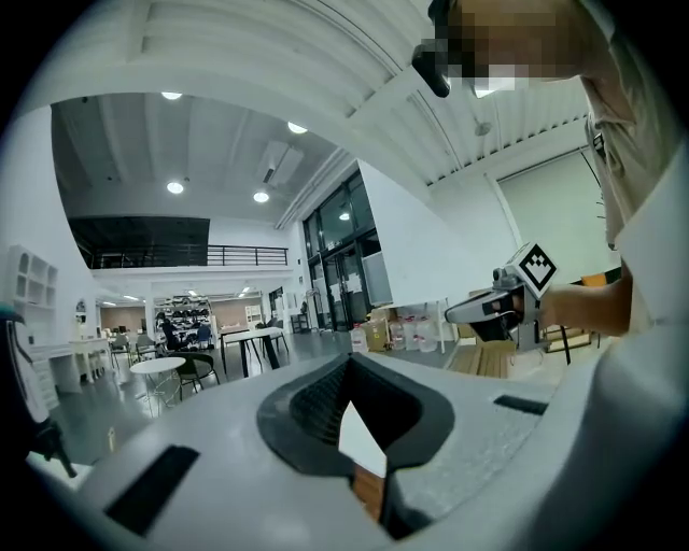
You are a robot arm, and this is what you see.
Give the depth of the surface at 242,183 relative to the camera. [cm] Answer: 531 centimetres or so.
Report the point-to-point distance between the surface at 483,181 and the surface at 242,183. [cm] Answer: About 741 centimetres, straight-line.
Is the surface at 287,146 more in the foreground than the surface at 483,181? Answer: nope
In this image, is the surface at 296,151 over 270 centimetres away from the camera? Answer: yep
Depth check: is the surface at 373,294 in front of the surface at 261,182 from the camera's point of view? Answer: yep
How far away from the viewer does the surface at 228,246 sit? [cm] Answer: Approximately 549 centimetres.
Please give distance of the surface at 287,146 from the surface at 228,246. [cm] Answer: Approximately 423 centimetres.
